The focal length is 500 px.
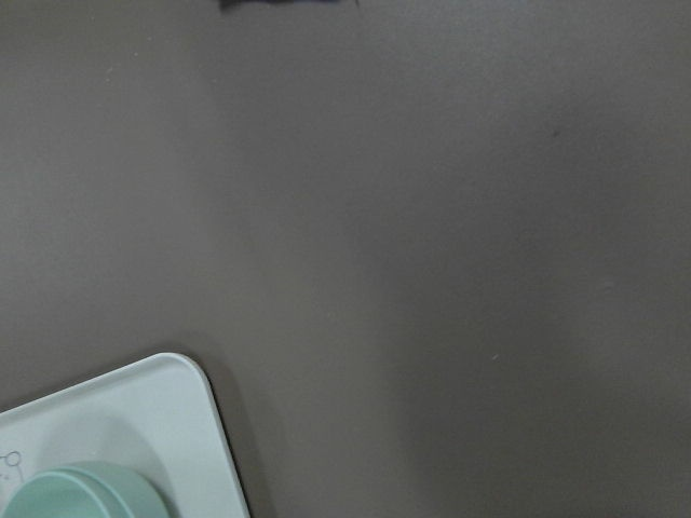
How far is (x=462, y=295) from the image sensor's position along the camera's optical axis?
0.314 m

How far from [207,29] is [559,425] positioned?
14.41 inches

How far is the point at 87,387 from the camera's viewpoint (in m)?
0.413

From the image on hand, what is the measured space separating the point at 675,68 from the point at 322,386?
0.941 ft

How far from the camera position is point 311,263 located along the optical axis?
34.9 centimetres

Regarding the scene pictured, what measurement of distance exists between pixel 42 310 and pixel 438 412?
0.352 metres

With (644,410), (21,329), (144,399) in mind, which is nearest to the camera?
(644,410)

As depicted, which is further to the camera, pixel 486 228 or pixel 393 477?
pixel 393 477

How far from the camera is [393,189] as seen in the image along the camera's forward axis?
329mm

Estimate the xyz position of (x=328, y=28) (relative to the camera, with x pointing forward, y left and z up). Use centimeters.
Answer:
(34.2, 1.2, 15.7)

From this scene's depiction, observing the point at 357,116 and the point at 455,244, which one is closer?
the point at 455,244

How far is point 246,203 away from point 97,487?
217 millimetres

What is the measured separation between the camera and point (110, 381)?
40.6 cm

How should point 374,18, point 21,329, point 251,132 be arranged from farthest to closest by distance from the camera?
point 21,329 > point 251,132 > point 374,18

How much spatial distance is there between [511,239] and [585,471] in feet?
0.470

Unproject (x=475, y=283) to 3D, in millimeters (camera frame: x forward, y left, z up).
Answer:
(312, -81, -16)

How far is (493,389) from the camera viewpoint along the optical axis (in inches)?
12.17

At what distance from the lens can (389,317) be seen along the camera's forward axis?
331mm

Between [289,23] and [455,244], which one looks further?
[289,23]

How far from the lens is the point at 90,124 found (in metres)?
0.414

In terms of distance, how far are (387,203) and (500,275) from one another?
86 millimetres

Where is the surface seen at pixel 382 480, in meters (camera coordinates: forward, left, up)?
(0.334, -0.025, -0.150)

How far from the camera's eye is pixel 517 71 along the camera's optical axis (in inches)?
11.84
